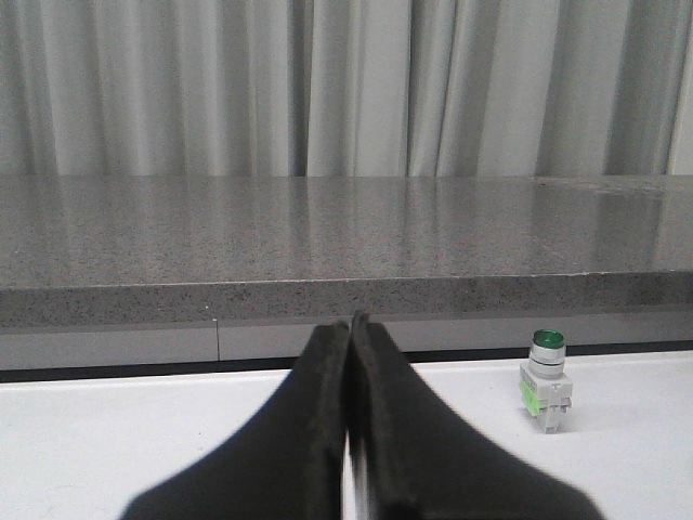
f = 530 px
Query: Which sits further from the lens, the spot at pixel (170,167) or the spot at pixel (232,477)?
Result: The spot at pixel (170,167)
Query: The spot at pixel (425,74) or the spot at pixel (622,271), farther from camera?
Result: The spot at pixel (425,74)
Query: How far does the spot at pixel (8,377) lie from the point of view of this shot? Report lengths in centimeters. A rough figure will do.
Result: ~52 cm
